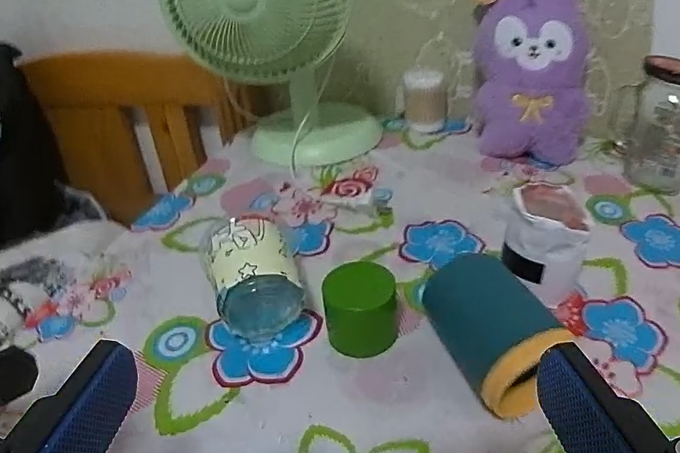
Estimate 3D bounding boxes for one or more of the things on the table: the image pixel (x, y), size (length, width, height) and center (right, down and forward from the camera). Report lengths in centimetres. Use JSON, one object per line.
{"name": "green cylinder", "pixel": [359, 298], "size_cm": [4.8, 4.6, 4.6], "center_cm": [1.3, 6.0, 32.7]}

